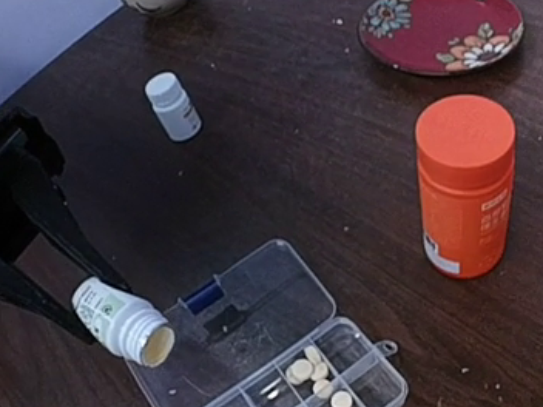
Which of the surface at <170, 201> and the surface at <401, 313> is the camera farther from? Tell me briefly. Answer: The surface at <170, 201>, by depth.
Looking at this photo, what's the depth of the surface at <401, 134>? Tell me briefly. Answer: 0.403 m or so.
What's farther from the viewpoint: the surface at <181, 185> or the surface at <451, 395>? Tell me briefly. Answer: Probably the surface at <181, 185>.
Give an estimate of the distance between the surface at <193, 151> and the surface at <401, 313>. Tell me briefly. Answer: 0.239 m or so.
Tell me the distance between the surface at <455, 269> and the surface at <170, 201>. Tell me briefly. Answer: About 0.236 m, straight-line.
